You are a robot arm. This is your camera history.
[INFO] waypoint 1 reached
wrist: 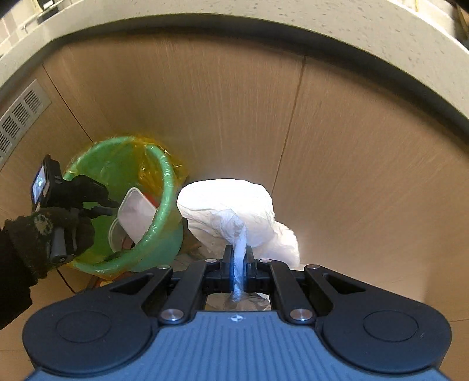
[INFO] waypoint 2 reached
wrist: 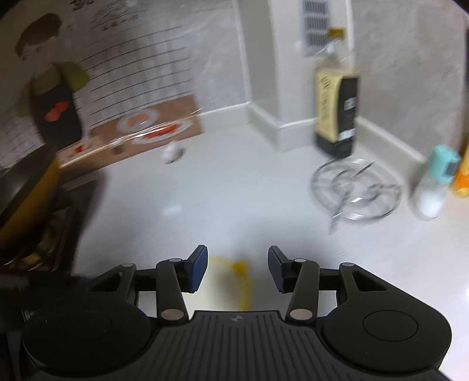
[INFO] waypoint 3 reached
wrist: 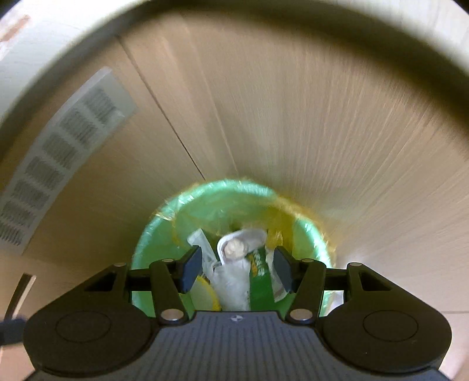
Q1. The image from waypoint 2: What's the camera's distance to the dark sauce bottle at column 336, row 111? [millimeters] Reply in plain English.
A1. Estimated at 350 mm.

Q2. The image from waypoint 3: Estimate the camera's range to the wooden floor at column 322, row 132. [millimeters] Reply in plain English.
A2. Depth: 164 mm.

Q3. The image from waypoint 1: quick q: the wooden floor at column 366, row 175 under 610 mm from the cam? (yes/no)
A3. yes

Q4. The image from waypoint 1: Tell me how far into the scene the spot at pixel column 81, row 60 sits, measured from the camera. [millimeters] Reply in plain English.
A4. It's about 298 mm away.

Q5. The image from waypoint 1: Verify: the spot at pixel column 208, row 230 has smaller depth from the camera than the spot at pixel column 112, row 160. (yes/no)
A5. yes

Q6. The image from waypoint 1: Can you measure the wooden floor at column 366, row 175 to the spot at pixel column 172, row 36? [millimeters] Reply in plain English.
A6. ~318 mm

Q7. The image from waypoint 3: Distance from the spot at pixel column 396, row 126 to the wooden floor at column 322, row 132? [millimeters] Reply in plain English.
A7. It's about 66 mm.

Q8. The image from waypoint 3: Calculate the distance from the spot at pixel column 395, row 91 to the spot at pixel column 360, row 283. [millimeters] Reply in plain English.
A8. roughly 105 mm

